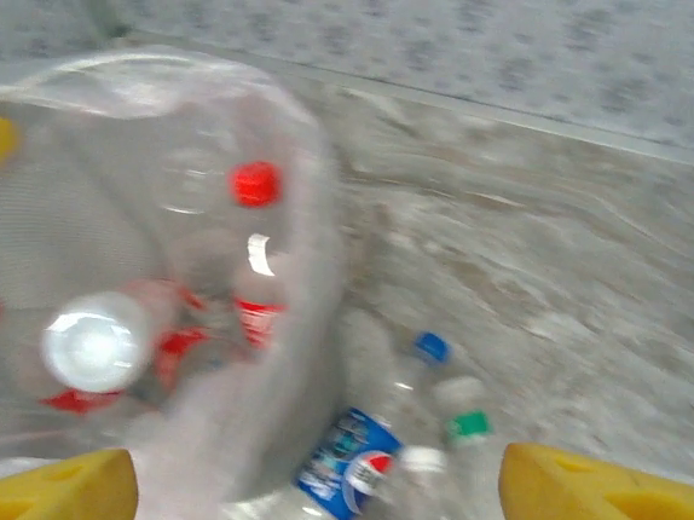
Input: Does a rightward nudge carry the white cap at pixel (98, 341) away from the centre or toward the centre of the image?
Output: Toward the centre.
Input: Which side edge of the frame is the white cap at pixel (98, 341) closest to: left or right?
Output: Left.
